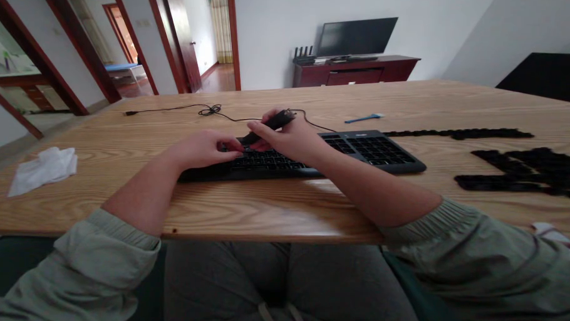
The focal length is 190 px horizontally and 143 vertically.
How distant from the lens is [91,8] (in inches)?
113.13

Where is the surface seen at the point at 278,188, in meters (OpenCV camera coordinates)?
(-0.013, 0.058, 0.333)

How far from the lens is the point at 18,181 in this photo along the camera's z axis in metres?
0.259

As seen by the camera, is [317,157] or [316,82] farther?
[316,82]

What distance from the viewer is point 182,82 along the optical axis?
230.7cm

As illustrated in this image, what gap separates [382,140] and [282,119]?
261 millimetres

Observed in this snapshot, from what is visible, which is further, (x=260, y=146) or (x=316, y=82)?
(x=316, y=82)

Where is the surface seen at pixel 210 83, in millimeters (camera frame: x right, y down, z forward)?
(-1680, -2386, 4012)

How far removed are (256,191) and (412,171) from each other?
26.4cm

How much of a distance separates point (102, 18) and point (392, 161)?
23.162ft

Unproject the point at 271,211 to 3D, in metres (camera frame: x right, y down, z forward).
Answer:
(-0.022, 0.094, 0.298)

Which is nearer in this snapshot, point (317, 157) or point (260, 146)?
point (317, 157)

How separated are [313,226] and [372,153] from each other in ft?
0.725

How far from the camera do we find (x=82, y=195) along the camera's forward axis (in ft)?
0.868

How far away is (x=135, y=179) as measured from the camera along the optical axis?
224mm

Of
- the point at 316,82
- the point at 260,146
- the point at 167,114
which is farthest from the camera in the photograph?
the point at 316,82

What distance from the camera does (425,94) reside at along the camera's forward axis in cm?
74.5

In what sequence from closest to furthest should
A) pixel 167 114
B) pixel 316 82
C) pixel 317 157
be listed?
pixel 317 157, pixel 167 114, pixel 316 82

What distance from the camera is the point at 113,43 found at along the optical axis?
3576 millimetres

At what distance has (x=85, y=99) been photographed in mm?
1840

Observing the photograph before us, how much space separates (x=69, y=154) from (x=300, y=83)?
235.1cm

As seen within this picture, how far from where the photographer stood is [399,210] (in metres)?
0.259

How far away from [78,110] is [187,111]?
2680 mm
